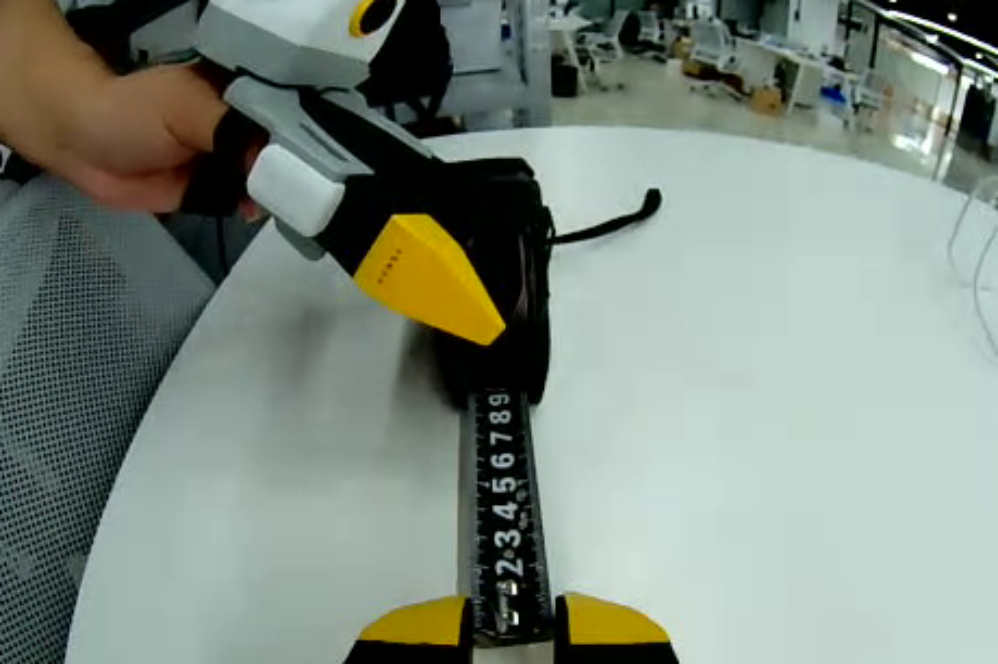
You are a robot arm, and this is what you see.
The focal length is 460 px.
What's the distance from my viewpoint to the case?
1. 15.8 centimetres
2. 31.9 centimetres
1
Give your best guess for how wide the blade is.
1.9 centimetres
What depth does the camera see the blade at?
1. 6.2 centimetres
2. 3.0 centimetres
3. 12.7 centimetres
3
